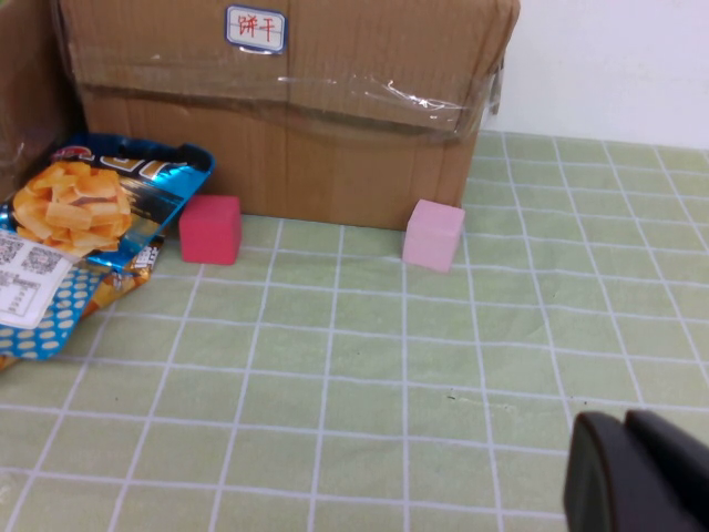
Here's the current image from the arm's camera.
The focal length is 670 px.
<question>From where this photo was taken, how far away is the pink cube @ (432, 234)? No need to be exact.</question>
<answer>52 cm</answer>
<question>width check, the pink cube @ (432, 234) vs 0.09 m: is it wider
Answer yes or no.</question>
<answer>no</answer>
